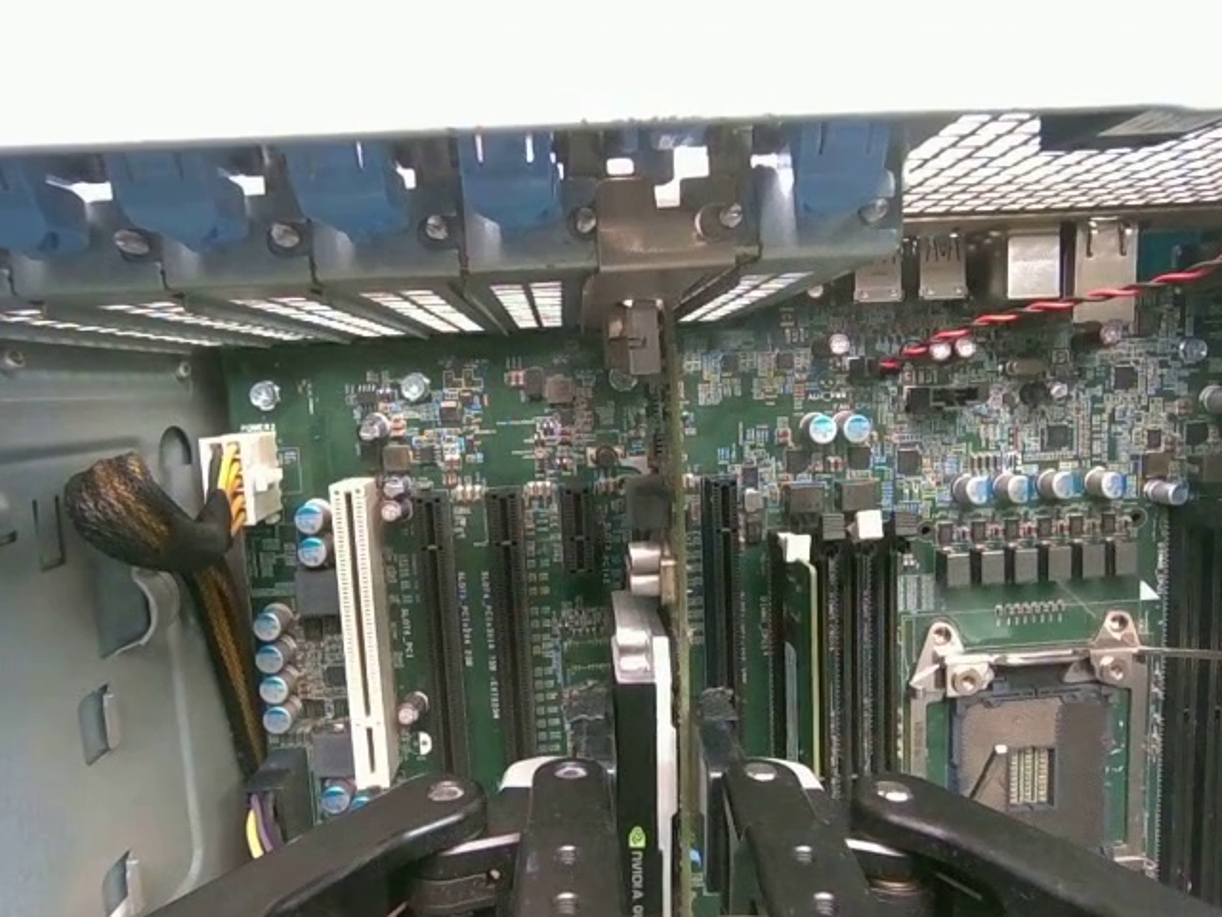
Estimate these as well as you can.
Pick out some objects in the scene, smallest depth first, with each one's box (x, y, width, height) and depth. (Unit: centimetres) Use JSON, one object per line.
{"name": "blue plastic latch", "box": [105, 151, 143, 99], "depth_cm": 9.0}
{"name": "blue plastic latch", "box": [283, 143, 128, 98], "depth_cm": 9.1}
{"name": "blue plastic latch", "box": [458, 132, 103, 99], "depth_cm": 9.2}
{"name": "blue plastic latch", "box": [787, 120, 108, 102], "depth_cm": 9.3}
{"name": "black cable bundle", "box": [65, 449, 200, 327], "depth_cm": 14.5}
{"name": "white power connector", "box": [199, 432, 84, 95], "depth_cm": 19.7}
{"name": "white expansion slot", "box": [330, 478, 69, 311], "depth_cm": 20.2}
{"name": "silver cylindrical capacitor", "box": [294, 499, 38, 36], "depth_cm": 20.7}
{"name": "black expansion slot", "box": [412, 491, 60, 285], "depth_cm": 21.0}
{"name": "silver cylindrical capacitor", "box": [252, 602, 42, 40], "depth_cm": 21.0}
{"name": "silver cylindrical capacitor", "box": [254, 636, 44, 38], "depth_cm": 21.0}
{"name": "silver cylindrical capacitor", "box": [258, 665, 42, 40], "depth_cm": 21.1}
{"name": "silver cylindrical capacitor", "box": [262, 697, 40, 39], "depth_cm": 21.2}
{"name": "silver cylindrical capacitor", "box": [993, 472, 38, 32], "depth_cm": 21.6}
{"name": "silver cylindrical capacitor", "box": [951, 474, 40, 32], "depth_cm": 21.6}
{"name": "silver cylindrical capacitor", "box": [1037, 470, 40, 31], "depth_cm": 21.7}
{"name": "silver cylindrical capacitor", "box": [1083, 468, 44, 33], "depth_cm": 21.7}
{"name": "black expansion slot", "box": [485, 487, 50, 275], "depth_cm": 21.8}
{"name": "silver cylindrical capacitor", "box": [1144, 480, 46, 26], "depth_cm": 22.3}

